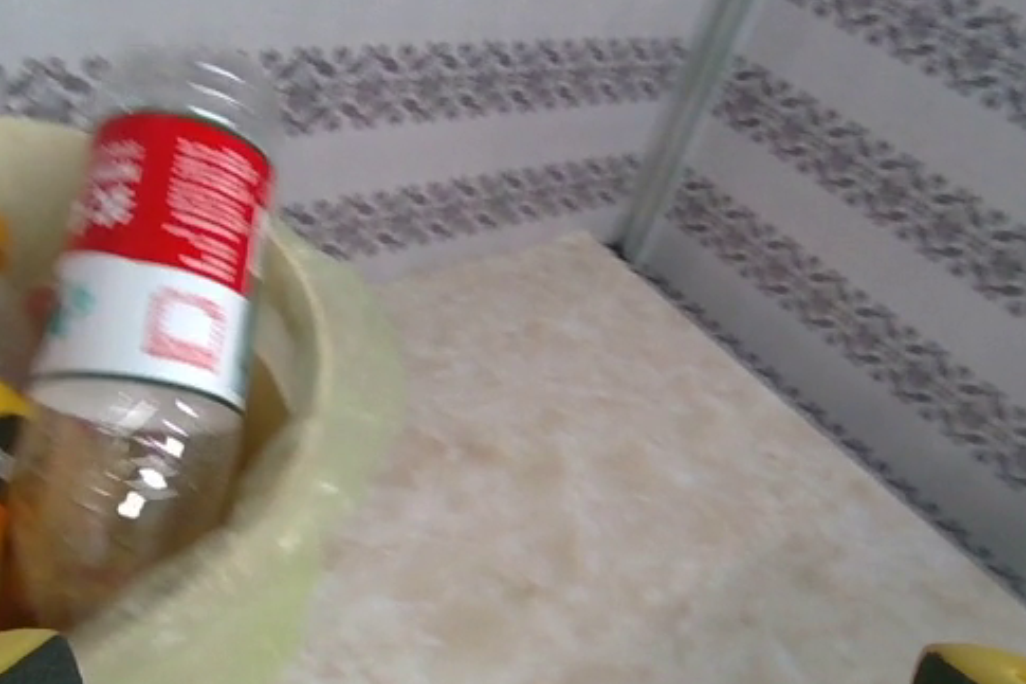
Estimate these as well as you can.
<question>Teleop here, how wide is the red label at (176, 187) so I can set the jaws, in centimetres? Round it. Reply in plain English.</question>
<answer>Side to side, the width of the red label at (176, 187) is about 5 cm.</answer>
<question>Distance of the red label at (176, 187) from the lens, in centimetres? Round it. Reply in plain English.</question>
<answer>From where the picture was taken, the red label at (176, 187) is about 26 cm away.</answer>
